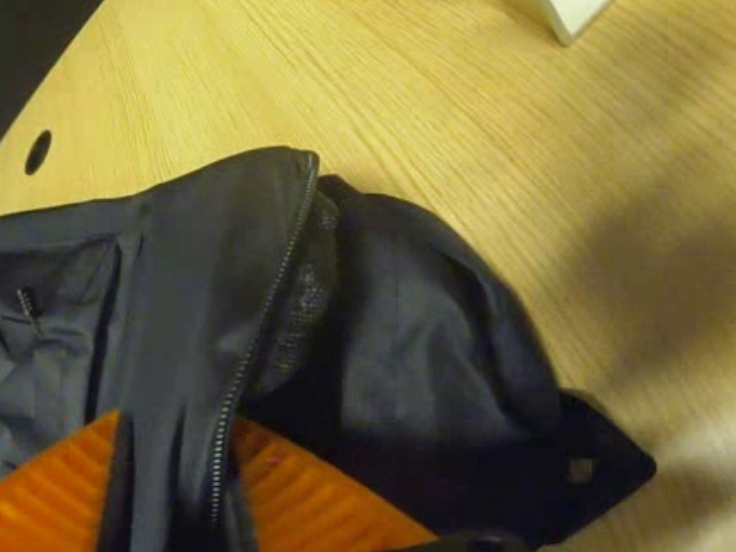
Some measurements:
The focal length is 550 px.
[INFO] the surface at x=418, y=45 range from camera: 26.4 centimeters
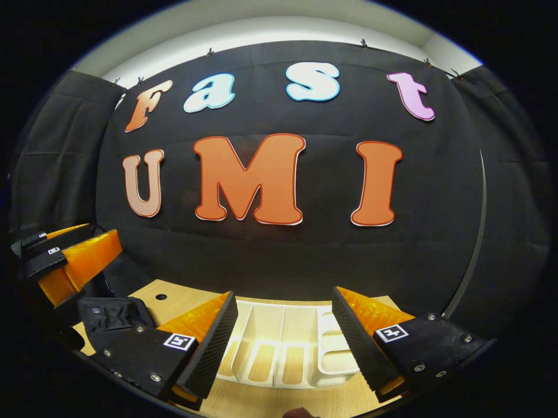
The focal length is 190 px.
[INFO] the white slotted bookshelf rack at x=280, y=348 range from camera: 38.3 centimeters
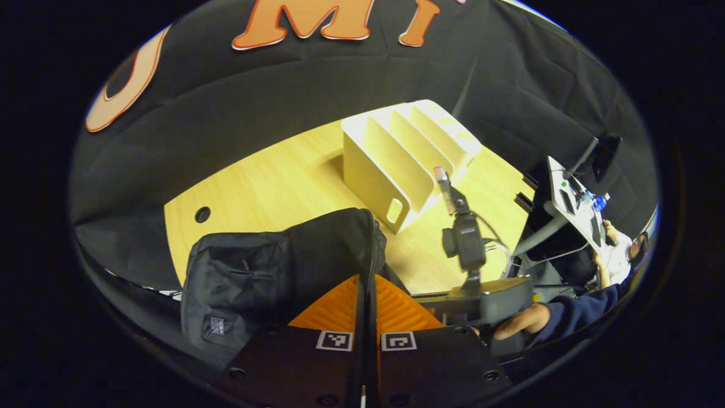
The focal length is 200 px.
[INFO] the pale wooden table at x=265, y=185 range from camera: 50.1 centimeters
